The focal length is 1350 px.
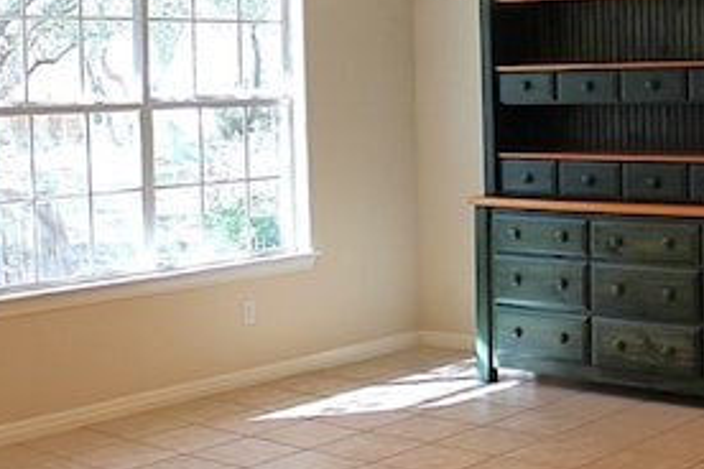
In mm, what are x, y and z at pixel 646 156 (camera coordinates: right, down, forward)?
(1300, -341, 5879)

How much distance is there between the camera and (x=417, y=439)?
5430 millimetres

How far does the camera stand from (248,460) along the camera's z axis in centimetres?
526

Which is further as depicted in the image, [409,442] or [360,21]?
[360,21]

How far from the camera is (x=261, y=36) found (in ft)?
21.5

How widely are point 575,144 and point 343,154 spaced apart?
118 cm

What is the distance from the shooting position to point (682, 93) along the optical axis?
5.67 m

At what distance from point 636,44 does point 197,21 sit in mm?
2044

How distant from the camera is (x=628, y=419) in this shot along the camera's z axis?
5.59m

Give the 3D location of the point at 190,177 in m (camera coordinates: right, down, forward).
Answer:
(-0.74, -0.27, 6.29)

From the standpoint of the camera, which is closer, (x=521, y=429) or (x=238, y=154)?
(x=521, y=429)

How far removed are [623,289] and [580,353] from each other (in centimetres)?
38

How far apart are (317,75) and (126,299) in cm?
150

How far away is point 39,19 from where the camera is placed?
5.72 metres

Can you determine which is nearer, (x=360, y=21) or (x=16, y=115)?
(x=16, y=115)

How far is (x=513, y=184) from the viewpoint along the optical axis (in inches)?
248

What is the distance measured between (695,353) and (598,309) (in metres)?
0.50

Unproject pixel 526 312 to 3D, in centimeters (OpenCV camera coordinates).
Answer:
(80, 36, 619)

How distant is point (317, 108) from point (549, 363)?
5.59 ft

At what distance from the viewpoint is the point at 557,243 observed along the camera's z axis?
6039mm

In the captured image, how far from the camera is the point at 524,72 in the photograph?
621 cm
